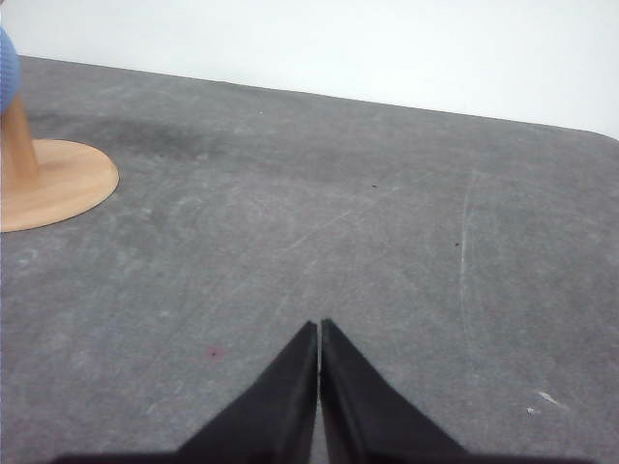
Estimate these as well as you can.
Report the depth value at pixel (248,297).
29.8 cm, roughly.

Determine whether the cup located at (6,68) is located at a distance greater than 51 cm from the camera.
No

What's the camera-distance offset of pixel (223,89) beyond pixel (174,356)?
Depth difference is 42.2 cm.

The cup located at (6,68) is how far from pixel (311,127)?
I get 35.3 cm.

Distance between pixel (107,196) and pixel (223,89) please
Roughly 34.6 cm in a straight line.

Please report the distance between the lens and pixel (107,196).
It's about 38.4 cm away.

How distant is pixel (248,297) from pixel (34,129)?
About 36.1 cm.

